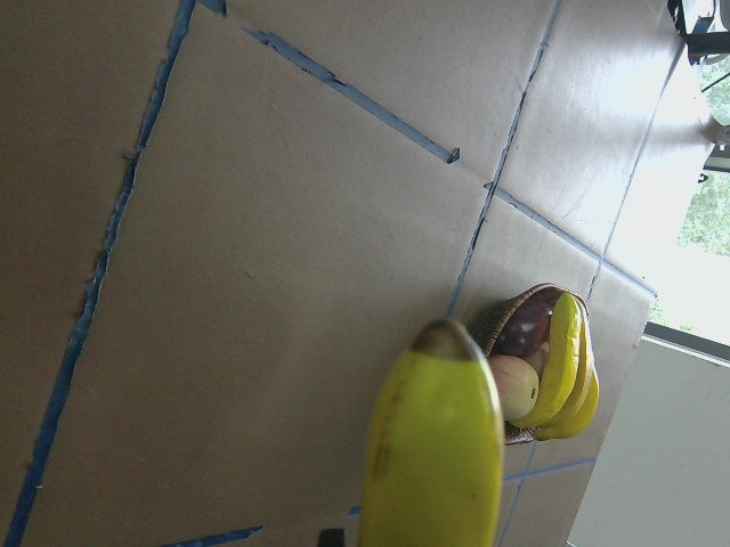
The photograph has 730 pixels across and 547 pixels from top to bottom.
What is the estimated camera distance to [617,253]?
960 millimetres

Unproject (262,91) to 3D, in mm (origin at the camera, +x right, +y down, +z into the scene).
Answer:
(-73, -131, 377)

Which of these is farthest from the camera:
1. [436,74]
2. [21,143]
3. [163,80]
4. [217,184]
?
[436,74]

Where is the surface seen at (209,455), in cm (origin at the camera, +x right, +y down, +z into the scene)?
(-12.6, 14.4, 42.8)

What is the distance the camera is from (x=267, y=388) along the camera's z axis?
1.491 ft

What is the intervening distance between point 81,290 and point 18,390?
69 mm

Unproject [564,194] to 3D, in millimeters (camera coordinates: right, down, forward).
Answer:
(280, -116, 749)

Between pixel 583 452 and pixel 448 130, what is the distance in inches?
34.22

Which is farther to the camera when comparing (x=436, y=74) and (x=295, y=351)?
(x=436, y=74)

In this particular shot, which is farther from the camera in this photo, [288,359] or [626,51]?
[626,51]

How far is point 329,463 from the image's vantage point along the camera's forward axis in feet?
1.766

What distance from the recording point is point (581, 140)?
29.21 inches

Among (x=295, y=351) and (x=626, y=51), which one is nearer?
(x=295, y=351)

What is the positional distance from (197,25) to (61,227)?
5.90 inches

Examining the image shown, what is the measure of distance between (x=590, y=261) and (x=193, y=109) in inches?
28.58

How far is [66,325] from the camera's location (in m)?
0.325

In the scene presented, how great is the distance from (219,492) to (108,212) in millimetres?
255

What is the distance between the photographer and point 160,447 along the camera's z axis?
0.395 m

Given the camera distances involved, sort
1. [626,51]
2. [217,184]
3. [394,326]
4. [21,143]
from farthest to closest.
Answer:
[626,51] > [394,326] > [217,184] > [21,143]

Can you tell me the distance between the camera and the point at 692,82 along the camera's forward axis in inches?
39.73

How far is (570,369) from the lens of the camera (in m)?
0.658

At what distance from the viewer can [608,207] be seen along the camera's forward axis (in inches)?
34.42

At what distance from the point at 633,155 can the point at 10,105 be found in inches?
35.27
